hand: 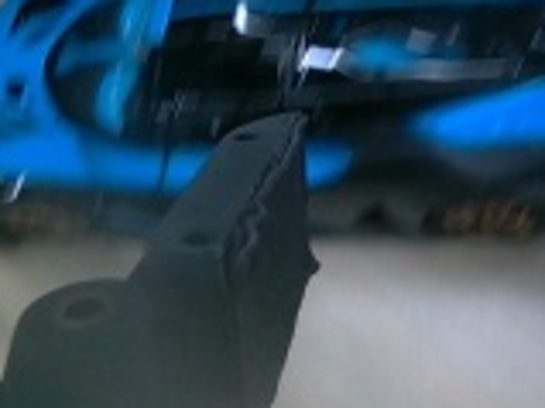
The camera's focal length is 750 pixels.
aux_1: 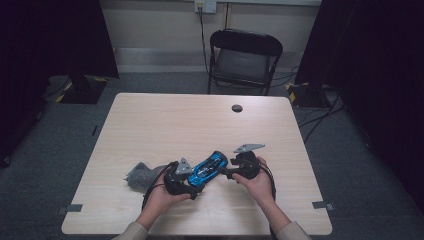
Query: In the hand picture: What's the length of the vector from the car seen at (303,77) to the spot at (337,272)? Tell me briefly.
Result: About 1.5 inches, straight-line.
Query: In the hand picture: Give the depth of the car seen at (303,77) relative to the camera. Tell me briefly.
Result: 5.3 inches or so.
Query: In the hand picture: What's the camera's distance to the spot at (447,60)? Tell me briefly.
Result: 5.0 inches from the camera.
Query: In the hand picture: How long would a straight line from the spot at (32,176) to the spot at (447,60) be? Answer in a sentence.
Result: That's roughly 3.2 inches.
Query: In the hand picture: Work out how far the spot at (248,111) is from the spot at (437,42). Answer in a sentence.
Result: My estimate is 1.4 inches.
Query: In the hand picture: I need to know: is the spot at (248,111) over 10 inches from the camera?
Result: no
